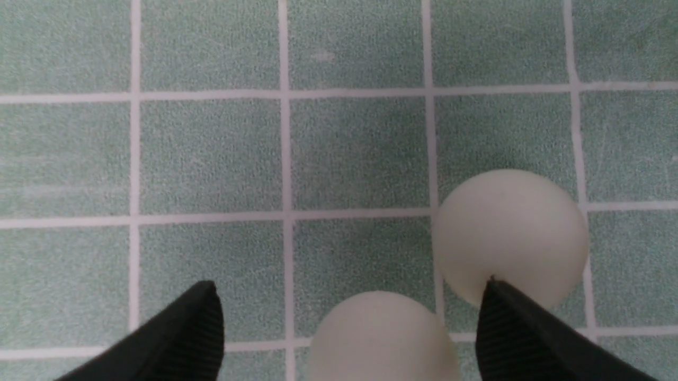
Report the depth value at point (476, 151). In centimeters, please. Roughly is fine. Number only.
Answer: 16
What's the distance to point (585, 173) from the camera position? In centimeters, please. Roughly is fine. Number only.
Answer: 16
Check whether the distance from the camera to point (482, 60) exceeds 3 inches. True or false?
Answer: True
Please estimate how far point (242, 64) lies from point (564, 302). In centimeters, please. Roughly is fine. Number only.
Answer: 13
